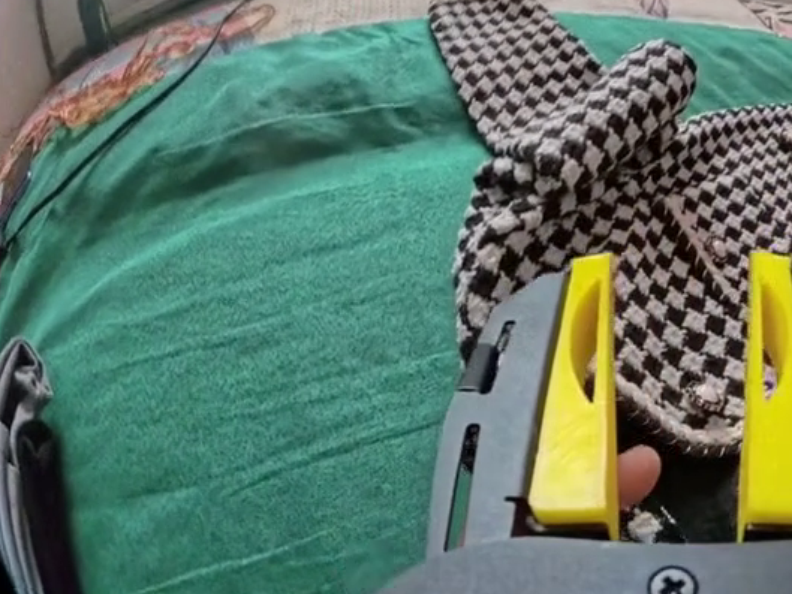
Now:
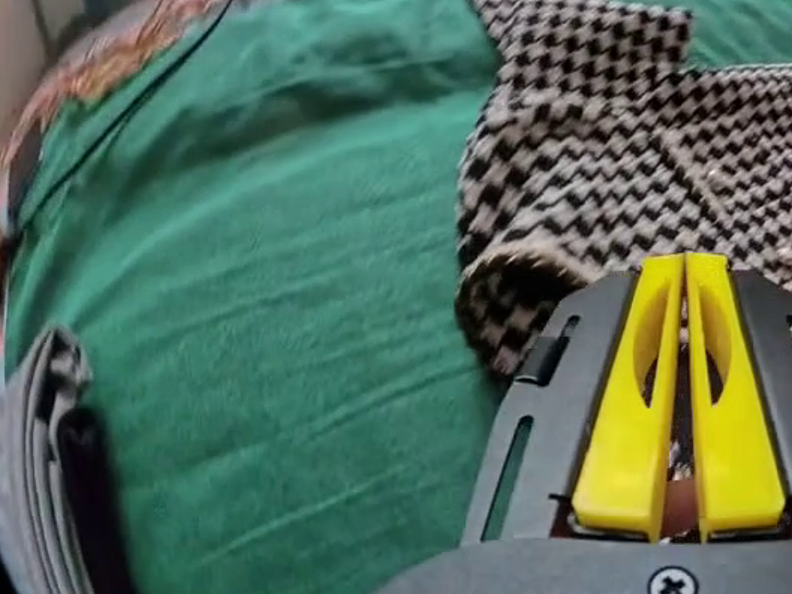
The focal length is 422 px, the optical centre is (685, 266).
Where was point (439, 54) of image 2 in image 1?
[402, 100]
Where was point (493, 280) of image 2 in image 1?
moved
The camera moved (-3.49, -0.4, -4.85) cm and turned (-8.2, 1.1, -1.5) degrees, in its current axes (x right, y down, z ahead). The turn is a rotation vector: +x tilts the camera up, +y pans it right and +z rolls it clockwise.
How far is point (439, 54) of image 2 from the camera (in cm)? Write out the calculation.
Match in image 1: (402, 100)
Lens distortion: too large to triangulate
Depth ≈ 40.0 cm
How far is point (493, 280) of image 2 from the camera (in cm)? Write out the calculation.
Match in image 1: it moved, so can't triangulate
Depth ≈ 28.6 cm
